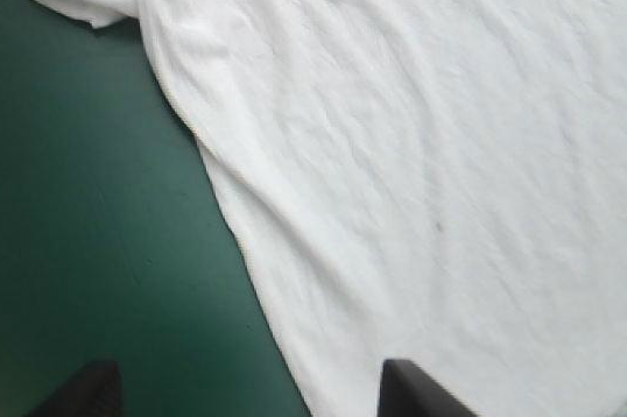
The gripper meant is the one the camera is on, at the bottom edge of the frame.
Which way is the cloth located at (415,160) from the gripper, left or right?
Right

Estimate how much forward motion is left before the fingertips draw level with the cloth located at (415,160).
25.2 cm

